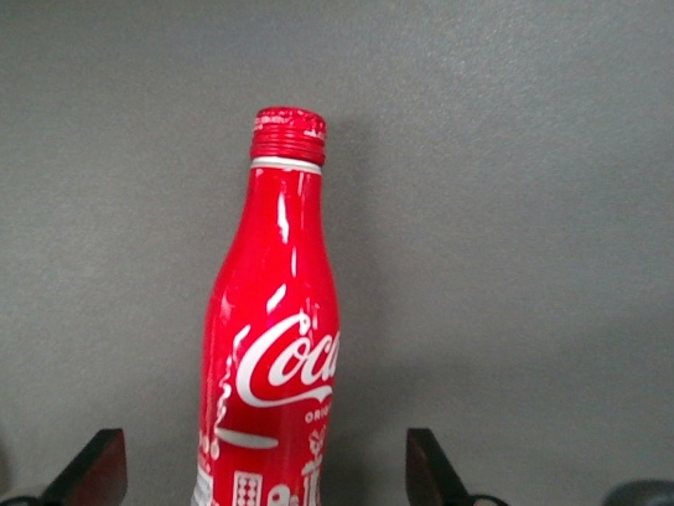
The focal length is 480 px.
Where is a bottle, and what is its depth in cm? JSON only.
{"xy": [273, 319], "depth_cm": 16.2}
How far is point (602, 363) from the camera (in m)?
0.195
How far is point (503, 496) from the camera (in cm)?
20.4
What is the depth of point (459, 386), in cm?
20.3
